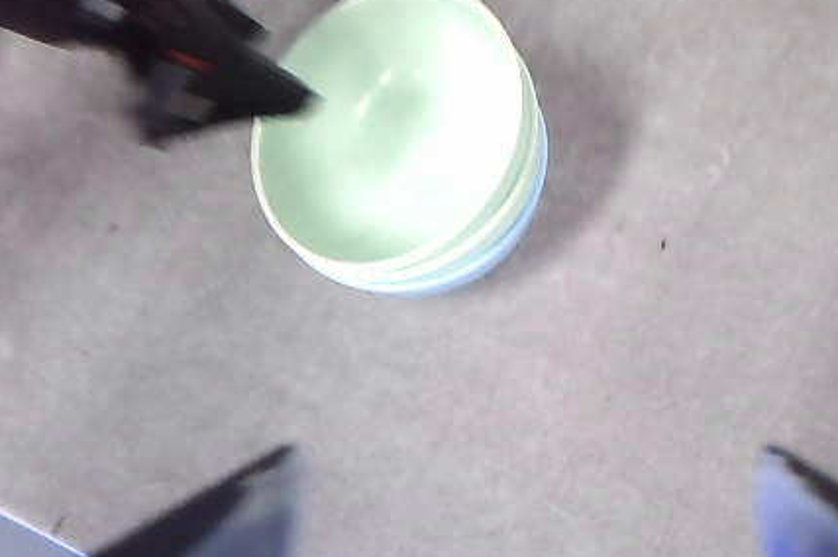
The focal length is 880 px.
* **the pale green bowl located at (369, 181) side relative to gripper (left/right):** left
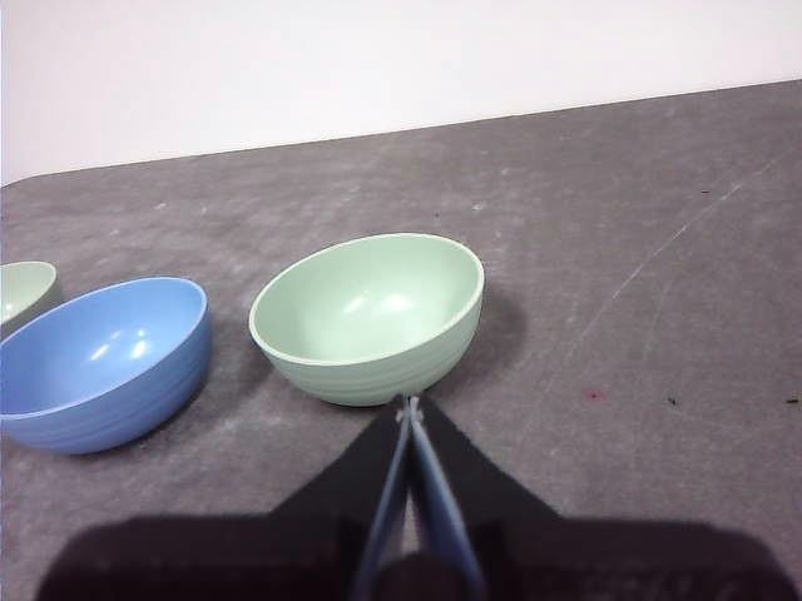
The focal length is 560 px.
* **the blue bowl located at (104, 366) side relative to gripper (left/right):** left
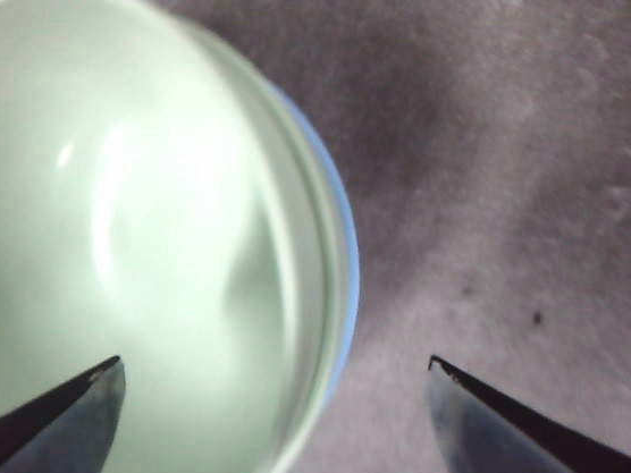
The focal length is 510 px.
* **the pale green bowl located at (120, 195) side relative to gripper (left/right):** left
